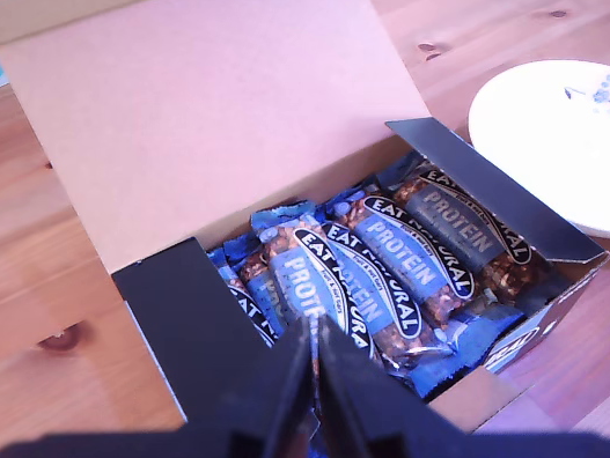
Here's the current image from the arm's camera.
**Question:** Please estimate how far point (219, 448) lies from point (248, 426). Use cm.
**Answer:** Between point (219, 448) and point (248, 426), the distance is 2.5 cm.

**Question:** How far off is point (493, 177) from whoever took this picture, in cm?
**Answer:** The range from the camera to point (493, 177) is 29.6 cm.

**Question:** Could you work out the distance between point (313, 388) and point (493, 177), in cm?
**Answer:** The Euclidean distance from point (313, 388) to point (493, 177) measures 21.5 cm.

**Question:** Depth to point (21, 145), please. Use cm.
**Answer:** As far as I can tell, point (21, 145) is 46.8 cm from the camera.

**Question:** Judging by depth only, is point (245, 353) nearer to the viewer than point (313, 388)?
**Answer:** No

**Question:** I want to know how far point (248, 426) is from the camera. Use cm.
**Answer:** From the viewpoint of this photo, point (248, 426) is 8.1 cm away.

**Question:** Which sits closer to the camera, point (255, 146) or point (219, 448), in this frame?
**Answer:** Between point (255, 146) and point (219, 448), the one that comes first in depth is point (219, 448).

